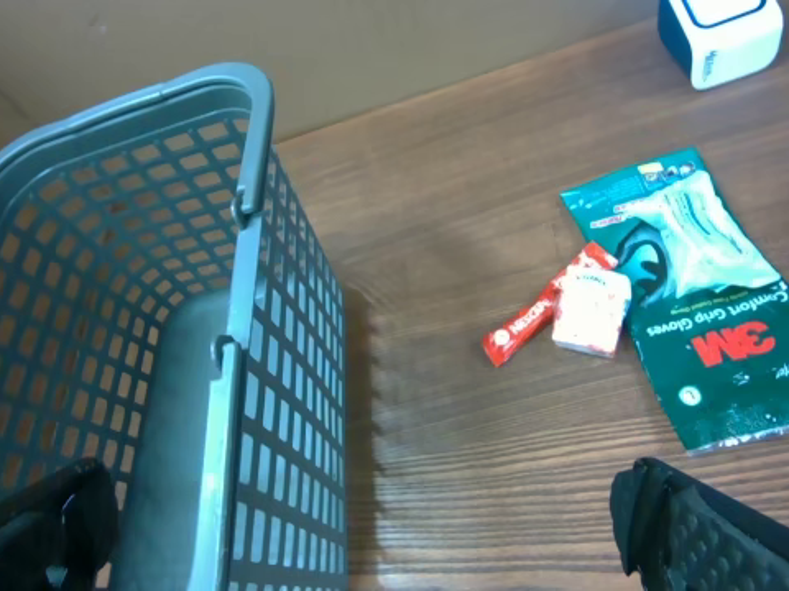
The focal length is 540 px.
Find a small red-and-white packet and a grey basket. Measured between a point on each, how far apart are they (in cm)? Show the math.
Small red-and-white packet: pixel (595, 289), depth: about 48.1 cm
Grey basket: pixel (120, 337), depth: about 59.9 cm
Difference across the image: about 48.8 cm
Depth difference = 59.9 - 48.1 = 11.8 cm
Total distance = sqrt(difference across the image^2 + depth difference^2) = sqrt(48.8^2 + 11.8^2) = 50.2 cm
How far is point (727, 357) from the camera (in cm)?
43.6
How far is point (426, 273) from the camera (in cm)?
59.5
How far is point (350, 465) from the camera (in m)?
0.513
